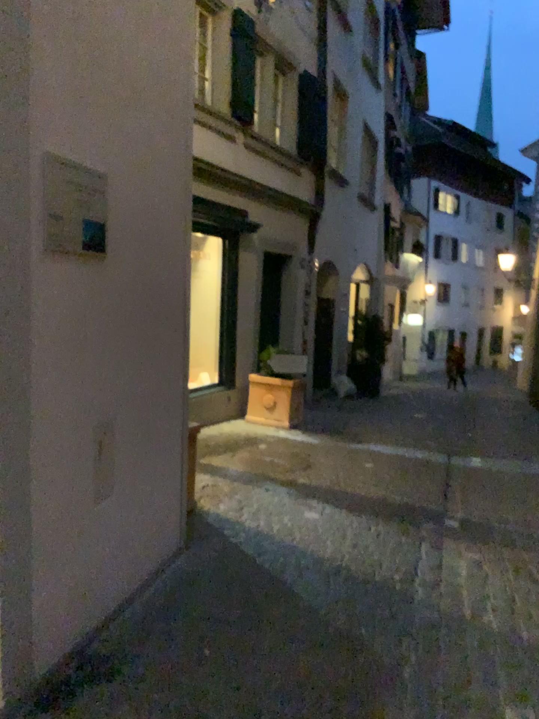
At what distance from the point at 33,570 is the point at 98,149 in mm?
1420

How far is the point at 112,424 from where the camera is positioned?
2.34m

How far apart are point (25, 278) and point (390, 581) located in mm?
2202

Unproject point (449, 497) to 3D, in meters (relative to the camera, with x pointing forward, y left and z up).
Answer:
(4.31, -1.29, -1.04)

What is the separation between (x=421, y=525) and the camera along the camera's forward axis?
148 inches

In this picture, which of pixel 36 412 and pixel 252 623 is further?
pixel 252 623

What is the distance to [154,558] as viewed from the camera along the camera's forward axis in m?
2.80

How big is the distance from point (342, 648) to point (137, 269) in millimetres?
1703

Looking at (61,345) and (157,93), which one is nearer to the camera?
(61,345)

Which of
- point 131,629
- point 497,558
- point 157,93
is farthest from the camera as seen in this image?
point 497,558

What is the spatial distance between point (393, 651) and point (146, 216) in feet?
6.58

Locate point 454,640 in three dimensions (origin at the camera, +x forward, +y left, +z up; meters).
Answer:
(2.43, -0.75, -1.17)

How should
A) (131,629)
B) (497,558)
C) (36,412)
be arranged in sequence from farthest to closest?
(497,558), (131,629), (36,412)

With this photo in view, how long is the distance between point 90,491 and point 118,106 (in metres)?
1.42

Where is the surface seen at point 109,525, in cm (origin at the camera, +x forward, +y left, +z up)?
(236, 62, -68)

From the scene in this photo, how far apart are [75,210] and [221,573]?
1806 mm

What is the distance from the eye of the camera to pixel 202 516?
142 inches

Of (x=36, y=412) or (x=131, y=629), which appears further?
(x=131, y=629)

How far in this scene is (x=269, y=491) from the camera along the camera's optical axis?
13.6 ft

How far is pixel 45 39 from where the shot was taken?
1.77 m

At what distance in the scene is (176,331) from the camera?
2732 mm

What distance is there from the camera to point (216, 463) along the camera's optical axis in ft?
15.5

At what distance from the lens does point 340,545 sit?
10.9 ft
